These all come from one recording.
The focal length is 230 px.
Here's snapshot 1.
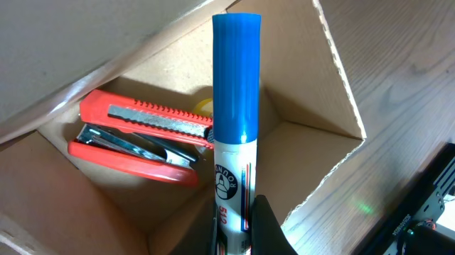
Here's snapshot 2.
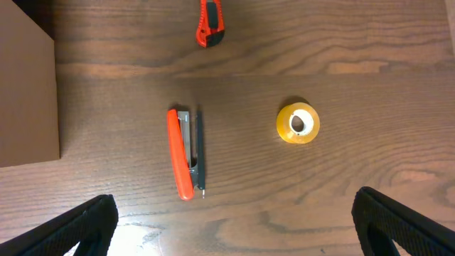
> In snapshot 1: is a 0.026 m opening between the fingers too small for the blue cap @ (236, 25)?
no
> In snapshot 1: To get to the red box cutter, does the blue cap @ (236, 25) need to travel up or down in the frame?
down
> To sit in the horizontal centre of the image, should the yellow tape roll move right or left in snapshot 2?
left
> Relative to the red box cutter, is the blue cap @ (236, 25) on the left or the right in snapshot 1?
right
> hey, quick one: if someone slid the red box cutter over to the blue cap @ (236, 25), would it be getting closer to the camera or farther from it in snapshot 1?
closer
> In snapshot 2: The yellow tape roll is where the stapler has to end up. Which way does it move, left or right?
right
